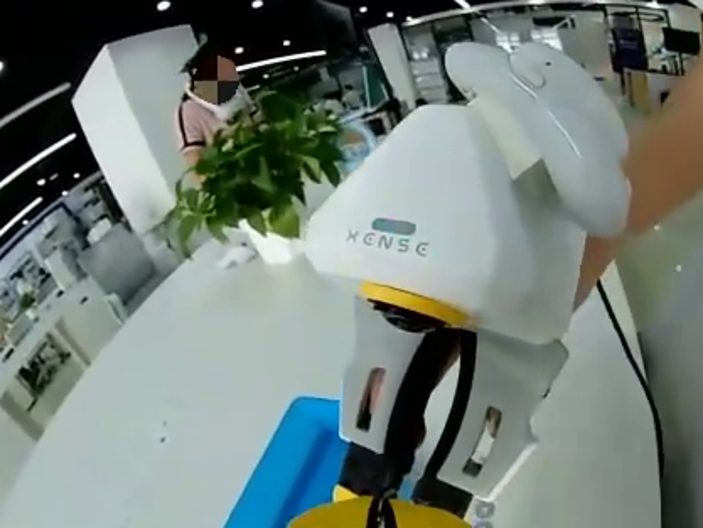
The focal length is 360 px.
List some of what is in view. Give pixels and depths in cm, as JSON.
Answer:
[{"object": "blue container", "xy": [280, 478], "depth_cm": 28.4}, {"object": "potted plant", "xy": [255, 166], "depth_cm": 58.7}]

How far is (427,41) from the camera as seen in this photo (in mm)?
4810

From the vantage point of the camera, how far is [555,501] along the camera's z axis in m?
0.194

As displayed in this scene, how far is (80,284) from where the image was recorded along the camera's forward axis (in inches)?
81.09

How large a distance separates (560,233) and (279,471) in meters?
0.314

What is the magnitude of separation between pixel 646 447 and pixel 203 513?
1.486 feet

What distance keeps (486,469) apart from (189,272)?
102.9 cm

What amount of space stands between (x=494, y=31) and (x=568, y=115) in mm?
6179

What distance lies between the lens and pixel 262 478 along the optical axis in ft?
0.882

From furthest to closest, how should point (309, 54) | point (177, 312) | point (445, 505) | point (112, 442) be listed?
point (309, 54) > point (177, 312) > point (112, 442) > point (445, 505)

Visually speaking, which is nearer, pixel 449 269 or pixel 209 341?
pixel 449 269

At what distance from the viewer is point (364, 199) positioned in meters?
0.078

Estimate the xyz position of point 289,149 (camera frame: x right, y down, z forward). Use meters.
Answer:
(-0.114, -0.209, 0.614)

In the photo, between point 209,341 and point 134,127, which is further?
point 134,127

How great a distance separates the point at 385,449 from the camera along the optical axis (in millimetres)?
132

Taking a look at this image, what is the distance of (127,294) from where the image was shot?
2.118 meters

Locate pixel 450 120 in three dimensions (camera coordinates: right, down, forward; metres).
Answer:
(0.022, -0.035, 0.077)

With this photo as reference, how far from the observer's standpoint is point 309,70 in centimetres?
485.6
